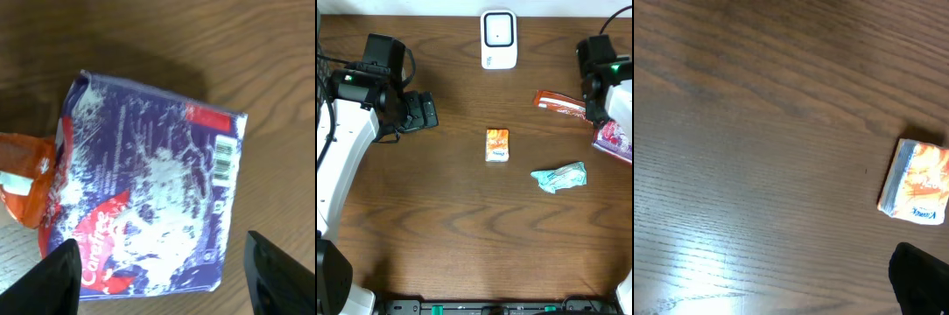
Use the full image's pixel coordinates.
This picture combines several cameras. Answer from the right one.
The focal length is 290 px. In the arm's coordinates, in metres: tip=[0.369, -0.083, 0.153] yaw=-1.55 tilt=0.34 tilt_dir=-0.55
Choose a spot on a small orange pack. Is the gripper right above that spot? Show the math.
Small orange pack: pixel (920, 182)
Where the gripper would land: (718, 164)
Error right in the picture ≈ 0.180 m
Error up in the picture ≈ -0.014 m
Picture right, in the arm's axes = (cos(yaw), sin(yaw)) = (cos(-1.55), sin(-1.55)) = (0.021, -1.000)
Picture up, in the arm's axes = (-sin(yaw), cos(yaw)) = (1.000, 0.021)
Move = error right × picture right + error up × picture up = 0.180 × (0.021, -1.000) + (-0.014) × (1.000, 0.021) = (-0.010, -0.180) m
Goal = tip + move = (0.369, -0.083) + (-0.010, -0.180) = (0.359, -0.263) m
Distance to move = √((-0.010)² + (-0.180)²) = 0.180 m
Lined up (within 0.02 m)? 0.180 ≥ 0.02, so no
